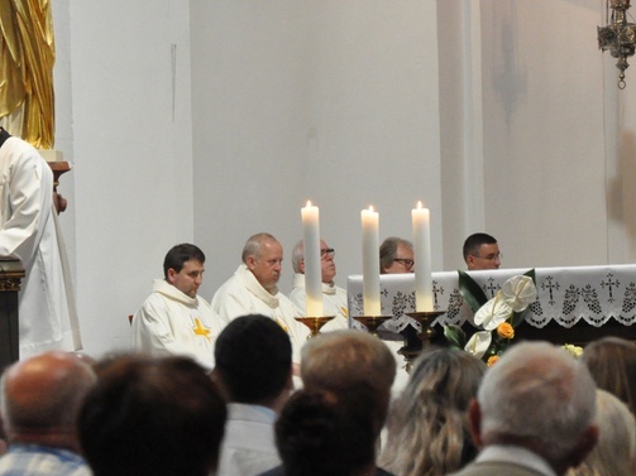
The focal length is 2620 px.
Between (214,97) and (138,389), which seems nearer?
(138,389)

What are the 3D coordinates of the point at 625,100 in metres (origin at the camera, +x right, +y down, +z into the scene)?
(2.50, -1.12, 21.42)

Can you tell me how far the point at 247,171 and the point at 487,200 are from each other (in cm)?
200

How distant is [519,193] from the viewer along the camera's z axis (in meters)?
22.0

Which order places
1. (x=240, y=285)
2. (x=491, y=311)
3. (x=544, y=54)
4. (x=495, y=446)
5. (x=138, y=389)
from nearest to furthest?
(x=138, y=389) < (x=495, y=446) < (x=491, y=311) < (x=240, y=285) < (x=544, y=54)

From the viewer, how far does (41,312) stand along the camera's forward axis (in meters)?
13.1

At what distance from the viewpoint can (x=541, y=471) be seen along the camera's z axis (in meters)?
4.87

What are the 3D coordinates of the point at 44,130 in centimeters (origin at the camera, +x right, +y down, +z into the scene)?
(-170, -67, 1628)

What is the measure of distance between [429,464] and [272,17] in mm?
15094

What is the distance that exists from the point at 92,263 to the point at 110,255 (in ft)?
1.52

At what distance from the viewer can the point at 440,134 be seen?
813 inches

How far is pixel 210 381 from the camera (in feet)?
14.0

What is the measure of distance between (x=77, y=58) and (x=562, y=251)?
5.12m

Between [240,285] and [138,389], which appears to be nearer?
[138,389]

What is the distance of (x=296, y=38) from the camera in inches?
836

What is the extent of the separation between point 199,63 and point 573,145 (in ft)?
10.4

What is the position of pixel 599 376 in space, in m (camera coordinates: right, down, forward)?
(0.71, 0.35, 6.58)

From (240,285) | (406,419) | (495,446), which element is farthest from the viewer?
(240,285)

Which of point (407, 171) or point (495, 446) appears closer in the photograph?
point (495, 446)

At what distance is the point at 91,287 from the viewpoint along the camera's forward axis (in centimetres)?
1849

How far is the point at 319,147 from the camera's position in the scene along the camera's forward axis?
2112 cm

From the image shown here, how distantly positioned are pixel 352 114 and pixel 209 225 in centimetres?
149

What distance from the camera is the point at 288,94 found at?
69.7 feet
